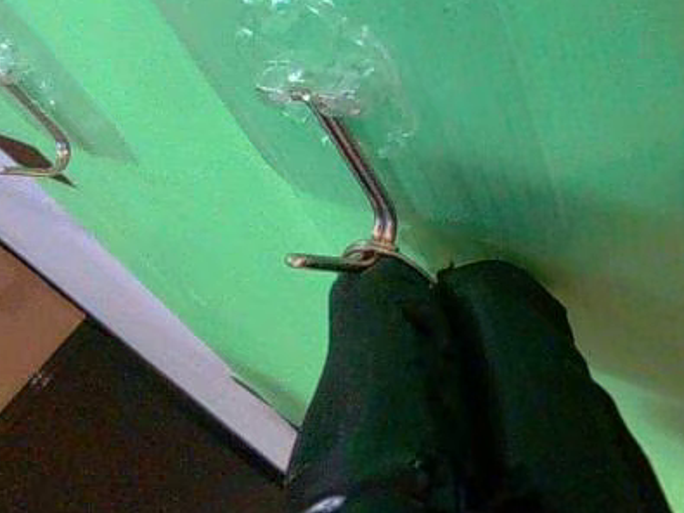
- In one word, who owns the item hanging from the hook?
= Unknown
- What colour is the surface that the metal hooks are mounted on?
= Green
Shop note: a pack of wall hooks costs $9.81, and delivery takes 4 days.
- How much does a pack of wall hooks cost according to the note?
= $9.81
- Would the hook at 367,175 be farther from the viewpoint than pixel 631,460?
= Yes.
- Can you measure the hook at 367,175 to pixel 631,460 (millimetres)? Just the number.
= 49
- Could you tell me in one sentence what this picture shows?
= A dark item hangs by a small loop from a metal hook on a clear mount against a green surface, with part of another hook visible at the left.
